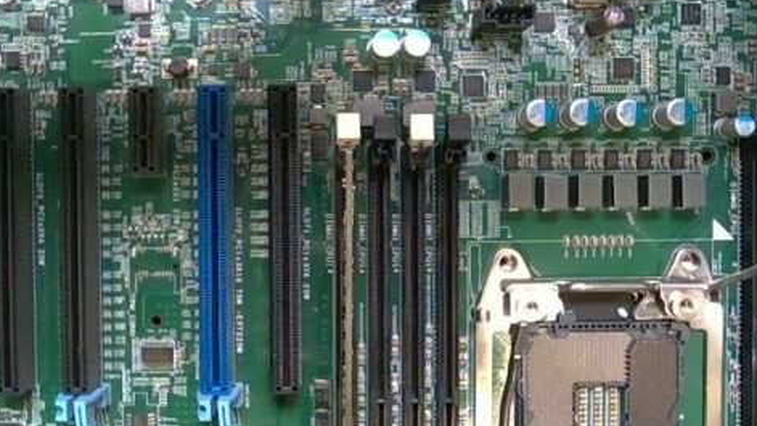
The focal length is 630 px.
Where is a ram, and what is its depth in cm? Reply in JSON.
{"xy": [347, 291], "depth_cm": 19.0}
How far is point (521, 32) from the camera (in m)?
0.193
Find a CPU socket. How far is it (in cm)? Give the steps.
Position in the image: (601, 413)
Opposite edges: (515, 413), (677, 419)
Size in the image = √((677 − 515)² + (419 − 413)²) = 162 px
Physical size ≈ 5.0 cm
Distance = focal length × physical size / size in the image = 630 × 5.0 / 162 = 19.4 cm
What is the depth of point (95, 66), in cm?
19.2
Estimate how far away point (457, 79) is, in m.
0.193
